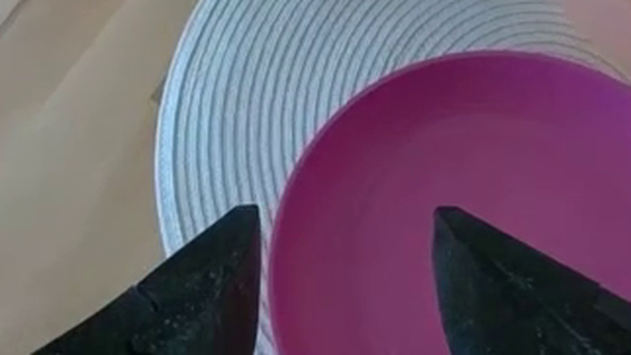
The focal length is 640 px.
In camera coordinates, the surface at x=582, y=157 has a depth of 11.4 inches.
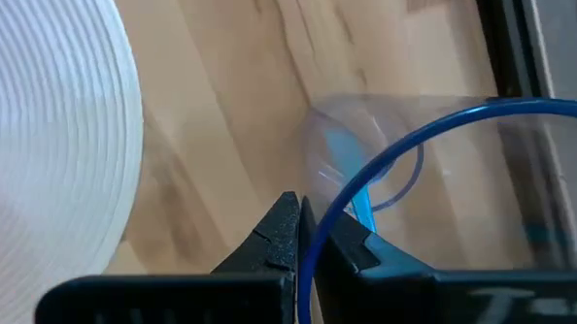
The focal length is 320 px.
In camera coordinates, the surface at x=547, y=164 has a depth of 9.3 inches.
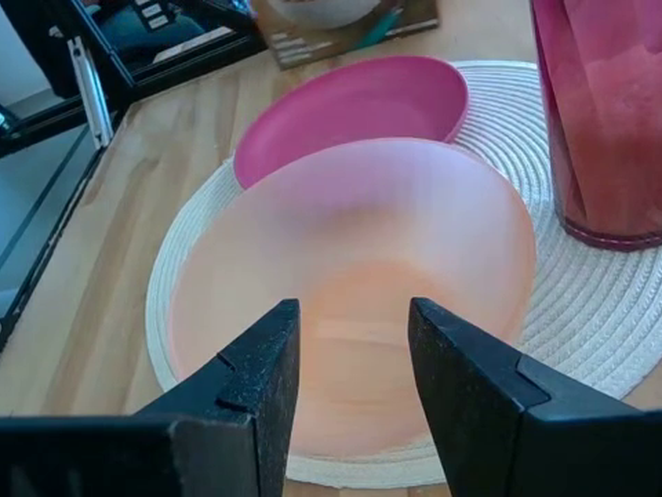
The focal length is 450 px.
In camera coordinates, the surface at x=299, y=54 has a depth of 21.0 inches.
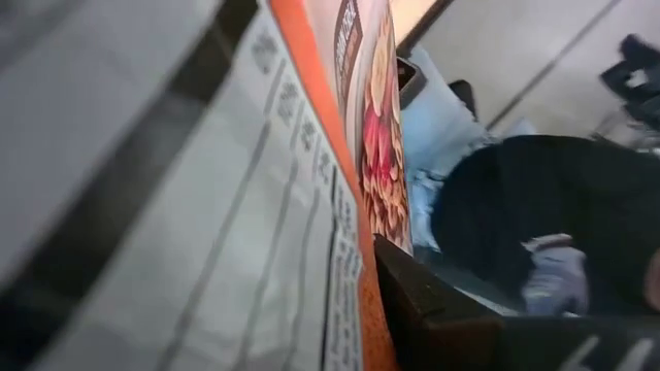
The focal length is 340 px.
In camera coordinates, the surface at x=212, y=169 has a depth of 1.9 inches.
